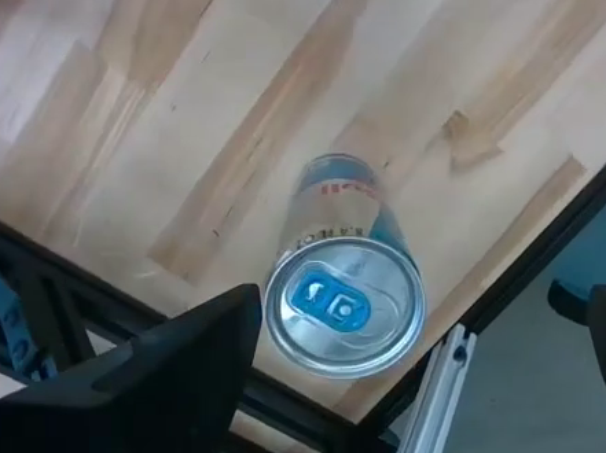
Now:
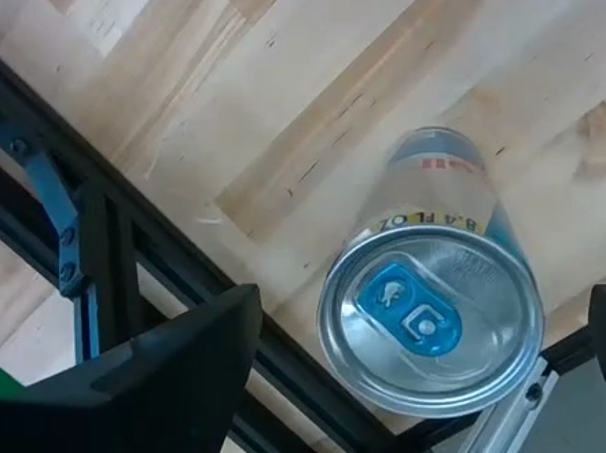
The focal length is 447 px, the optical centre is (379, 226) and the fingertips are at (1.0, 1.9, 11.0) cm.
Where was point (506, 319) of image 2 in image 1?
[399, 292]
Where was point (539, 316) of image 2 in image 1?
[420, 285]
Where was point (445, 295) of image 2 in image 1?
[353, 285]
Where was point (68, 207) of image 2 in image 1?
[4, 291]
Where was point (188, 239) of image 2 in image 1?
[129, 295]
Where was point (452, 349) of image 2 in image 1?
[367, 321]
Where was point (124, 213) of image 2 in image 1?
[61, 286]
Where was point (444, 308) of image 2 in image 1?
[354, 293]
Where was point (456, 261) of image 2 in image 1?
[356, 259]
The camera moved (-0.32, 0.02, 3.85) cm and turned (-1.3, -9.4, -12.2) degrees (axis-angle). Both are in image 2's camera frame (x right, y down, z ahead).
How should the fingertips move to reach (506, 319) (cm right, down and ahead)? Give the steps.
In image 1: (399, 292)
Lens distortion: small
Without the rotation = (399, 292) rotated by (1.3, 9.4, 12.2) degrees = (459, 293)
Shift in x = 459 - 506 = -47 px
Pixels from centre = 459 - 379 = 80 px
Depth = (focal length · move right - pixels from centre · move ahead) / shift = (447 · (-0.32) - 80 · 3.85) / (-47) = (-143.04 - 308) / (-47) = -451.04 / (-47) = 9.6 cm
Right of the camera = (x - centre x) · depth / focal length = (506 - 379) · 9.6 / 447 = 2.7 cm
Down from the camera = (y - centre y) · depth / focal length = (319 - 226) · 9.6 / 447 = 2.0 cm
Offset = (right, down, depth) - fingertips = (2.7, 2.0, 9.6) - (1.0, 1.9, 11.0) = (1.7, 0.1, -1.4) cm
Would the fingertips close on that exact spot? yes
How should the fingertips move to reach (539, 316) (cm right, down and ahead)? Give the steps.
In image 1: (420, 285)
Lens distortion: small
Without the rotation = (420, 285) rotated by (1.3, 9.4, 12.2) degrees = (482, 292)
Shift in x = 482 - 539 = -57 px
Pixels from centre = 482 - 379 = 103 px
Depth = (focal length · move right - pixels from centre · move ahead) / shift = (447 · (-0.32) - 103 · 3.85) / (-57) = (-143.04 - 396.55) / (-57) = -539.59 / (-57) = 9.5 cm
Right of the camera = (x - centre x) · depth / focal length = (539 - 379) · 9.5 / 447 = 3.4 cm
Down from the camera = (y - centre y) · depth / focal length = (316 - 226) · 9.5 / 447 = 1.9 cm
Offset = (right, down, depth) - fingertips = (3.4, 1.9, 9.5) - (1.0, 1.9, 11.0) = (2.4, 0.0, -1.5) cm
Would the fingertips close on that exact spot? maybe
